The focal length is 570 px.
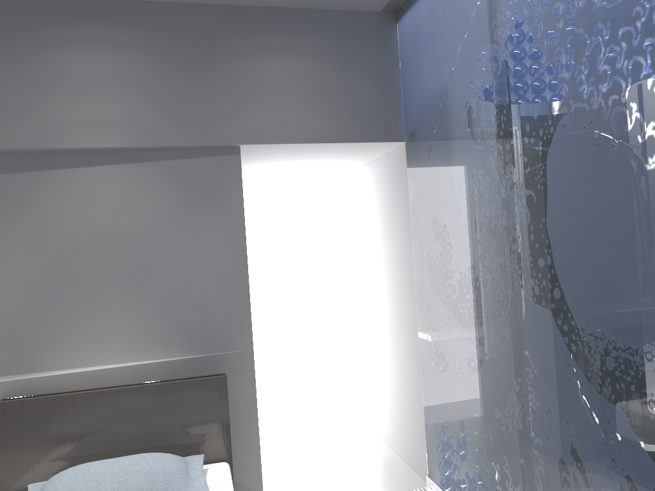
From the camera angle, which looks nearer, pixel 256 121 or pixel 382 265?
pixel 256 121

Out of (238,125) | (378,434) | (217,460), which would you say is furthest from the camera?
(378,434)

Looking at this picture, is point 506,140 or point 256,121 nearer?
point 506,140

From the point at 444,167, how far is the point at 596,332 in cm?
123

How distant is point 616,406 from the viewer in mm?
1694

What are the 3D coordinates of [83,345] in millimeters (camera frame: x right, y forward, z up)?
(-1229, 2856, -504)

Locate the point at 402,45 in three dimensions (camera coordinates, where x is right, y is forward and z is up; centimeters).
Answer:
(42, 320, 113)

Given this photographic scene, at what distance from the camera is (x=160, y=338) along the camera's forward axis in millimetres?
2943

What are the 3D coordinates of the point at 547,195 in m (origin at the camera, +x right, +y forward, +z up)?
(0.76, 1.95, 0.17)

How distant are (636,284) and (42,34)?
280 cm

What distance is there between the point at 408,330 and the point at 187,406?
4.57 ft

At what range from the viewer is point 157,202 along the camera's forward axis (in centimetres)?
295

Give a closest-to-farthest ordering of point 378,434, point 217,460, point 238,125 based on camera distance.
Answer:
1. point 217,460
2. point 238,125
3. point 378,434

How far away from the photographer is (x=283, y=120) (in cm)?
309

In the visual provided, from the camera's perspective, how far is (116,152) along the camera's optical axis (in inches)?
115

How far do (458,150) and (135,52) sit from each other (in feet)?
5.59

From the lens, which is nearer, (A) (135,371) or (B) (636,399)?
(B) (636,399)

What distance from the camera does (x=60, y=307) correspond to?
2.83 meters

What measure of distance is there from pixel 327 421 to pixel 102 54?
10.5ft

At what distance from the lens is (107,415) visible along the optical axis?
8.75 ft

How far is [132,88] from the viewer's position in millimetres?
2888

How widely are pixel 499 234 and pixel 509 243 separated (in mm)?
122

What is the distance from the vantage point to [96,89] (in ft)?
9.33
